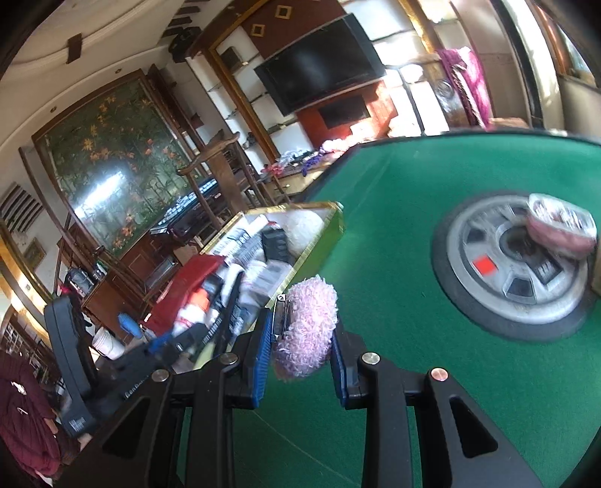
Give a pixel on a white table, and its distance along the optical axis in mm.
There isn't a white table in this view.
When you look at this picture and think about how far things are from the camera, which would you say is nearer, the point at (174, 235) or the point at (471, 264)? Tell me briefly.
Looks like the point at (471, 264).
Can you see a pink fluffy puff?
yes
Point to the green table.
(394, 210)
